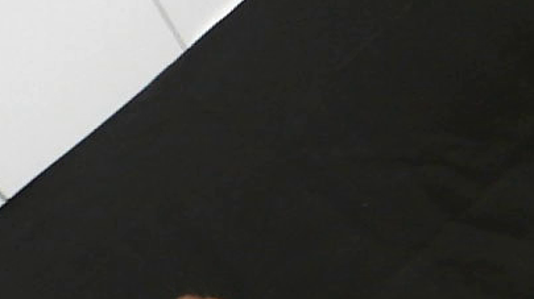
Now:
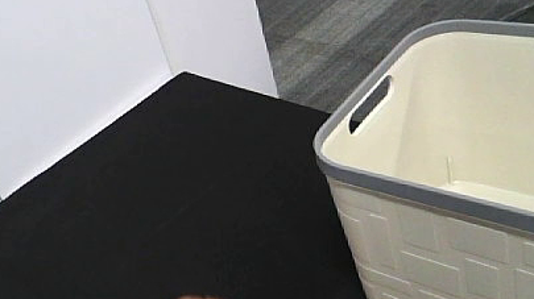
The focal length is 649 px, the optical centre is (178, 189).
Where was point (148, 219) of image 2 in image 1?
[334, 50]
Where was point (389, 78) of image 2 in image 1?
out of view
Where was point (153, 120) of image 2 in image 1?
out of view
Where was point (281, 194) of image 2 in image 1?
[479, 13]
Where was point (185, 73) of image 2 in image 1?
out of view
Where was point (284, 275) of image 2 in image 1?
[484, 92]
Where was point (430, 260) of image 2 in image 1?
out of view
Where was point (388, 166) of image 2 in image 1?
out of view
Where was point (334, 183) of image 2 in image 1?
out of view
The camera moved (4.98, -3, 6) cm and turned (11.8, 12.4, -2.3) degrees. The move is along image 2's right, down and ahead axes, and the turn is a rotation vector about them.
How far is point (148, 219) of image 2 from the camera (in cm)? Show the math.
In image 1: (334, 50)
Lens distortion: small
Without the rotation = (334, 50) rotated by (-11.8, -12.4, 2.3) degrees = (191, 191)
Disparity in x = 191 - 148 = 43 px
Pixels from centre = 191 - 178 = 13 px
Depth = (focal length * move right - pixels from centre * move ahead) / disparity = (649 * 4.98 - 13 * 6) / 43 = (3232.02 - 78) / 43 = 3154.02 / 43 = 73.3 cm
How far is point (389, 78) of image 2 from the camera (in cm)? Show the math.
In image 1: out of view, so can't triangulate
Depth: about 53.3 cm
